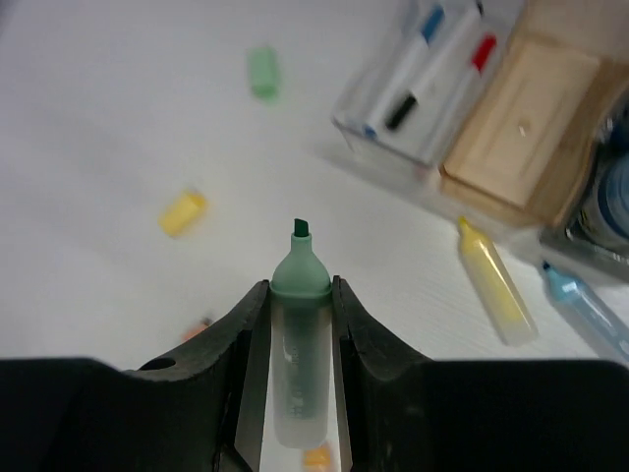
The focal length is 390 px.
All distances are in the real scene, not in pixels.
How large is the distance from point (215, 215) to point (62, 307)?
192 millimetres

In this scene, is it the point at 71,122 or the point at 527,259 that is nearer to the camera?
the point at 527,259

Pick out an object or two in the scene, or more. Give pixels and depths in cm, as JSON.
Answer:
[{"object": "green-tipped translucent marker", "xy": [300, 338], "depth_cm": 14.2}, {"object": "yellow marker", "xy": [491, 282], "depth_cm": 30.0}, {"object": "blue marker", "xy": [588, 309], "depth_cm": 28.3}, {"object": "yellow cap", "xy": [182, 212], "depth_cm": 36.6}]

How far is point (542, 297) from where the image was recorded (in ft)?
0.978

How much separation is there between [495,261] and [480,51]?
0.596 feet

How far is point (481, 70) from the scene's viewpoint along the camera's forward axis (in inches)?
13.02

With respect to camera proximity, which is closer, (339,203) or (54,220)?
(339,203)

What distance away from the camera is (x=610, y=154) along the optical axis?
25.7 cm

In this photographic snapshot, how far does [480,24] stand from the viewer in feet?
1.107

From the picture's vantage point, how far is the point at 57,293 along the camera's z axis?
401mm

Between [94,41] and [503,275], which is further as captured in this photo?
[94,41]

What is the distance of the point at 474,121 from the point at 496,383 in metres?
0.335

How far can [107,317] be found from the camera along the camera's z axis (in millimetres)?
383

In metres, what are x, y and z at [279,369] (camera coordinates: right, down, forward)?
(-0.014, 0.050, 0.149)

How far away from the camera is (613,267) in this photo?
0.819ft

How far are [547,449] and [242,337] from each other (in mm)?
71

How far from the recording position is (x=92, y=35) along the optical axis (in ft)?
1.429

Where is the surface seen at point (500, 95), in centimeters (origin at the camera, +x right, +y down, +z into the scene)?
(15.5, -12.0, 32.5)
